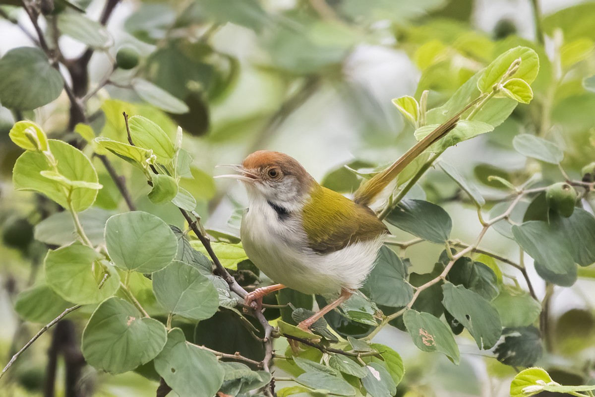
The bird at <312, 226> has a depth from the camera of 31.0 centimeters.
